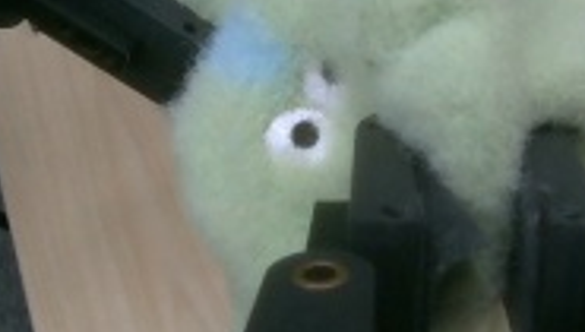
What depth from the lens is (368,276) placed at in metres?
0.067

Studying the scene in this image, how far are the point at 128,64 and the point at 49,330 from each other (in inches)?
7.81

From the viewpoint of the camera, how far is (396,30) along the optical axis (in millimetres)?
83

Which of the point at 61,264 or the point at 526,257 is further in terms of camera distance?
the point at 61,264

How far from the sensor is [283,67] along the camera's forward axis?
9.6cm

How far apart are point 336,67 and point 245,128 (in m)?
0.016

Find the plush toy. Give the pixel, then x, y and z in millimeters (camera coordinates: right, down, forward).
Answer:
(415, 55), at (15, -13, 81)

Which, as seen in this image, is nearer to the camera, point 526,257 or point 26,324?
point 526,257

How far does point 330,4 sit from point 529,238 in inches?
1.53

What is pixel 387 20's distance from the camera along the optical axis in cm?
8.3

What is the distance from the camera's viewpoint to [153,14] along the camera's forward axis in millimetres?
142

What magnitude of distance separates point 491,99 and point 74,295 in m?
0.274

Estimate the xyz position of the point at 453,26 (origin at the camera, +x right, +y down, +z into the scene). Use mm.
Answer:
(20, -17, 80)

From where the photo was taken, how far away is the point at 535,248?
7.2 cm

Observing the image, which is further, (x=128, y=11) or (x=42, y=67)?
(x=42, y=67)

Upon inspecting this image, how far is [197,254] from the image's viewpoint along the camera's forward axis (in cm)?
29.7

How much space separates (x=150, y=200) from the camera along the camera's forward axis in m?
0.322

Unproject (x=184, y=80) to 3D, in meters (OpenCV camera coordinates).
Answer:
(-0.023, -0.019, 0.152)
